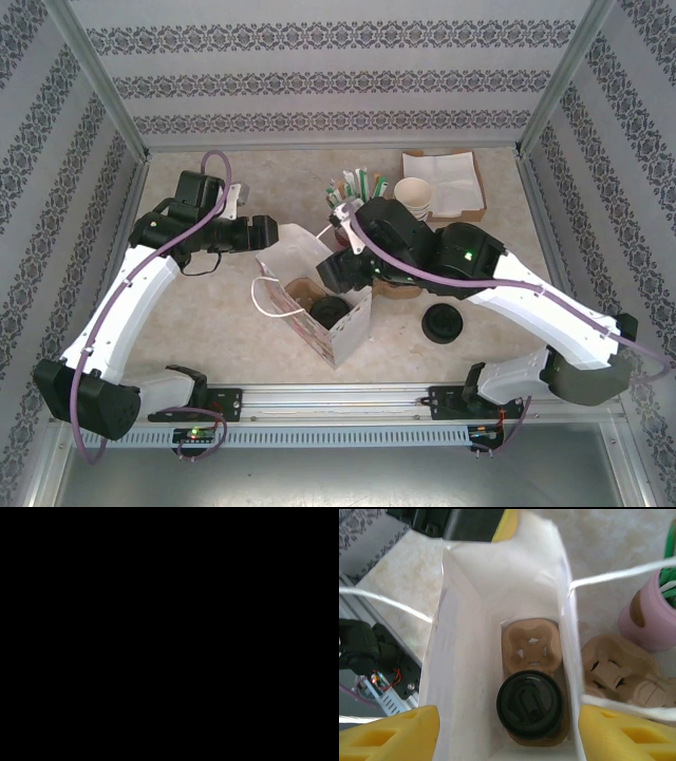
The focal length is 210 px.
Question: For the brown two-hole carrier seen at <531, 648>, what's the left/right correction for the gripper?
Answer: For the fingers to line up with the brown two-hole carrier seen at <531, 648>, the hand should shift 0.04 meters to the right.

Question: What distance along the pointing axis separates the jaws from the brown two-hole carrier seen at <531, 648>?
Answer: Only counting the approach direction, the brown two-hole carrier seen at <531, 648> is forward of the fingertip plane by 0.26 meters.

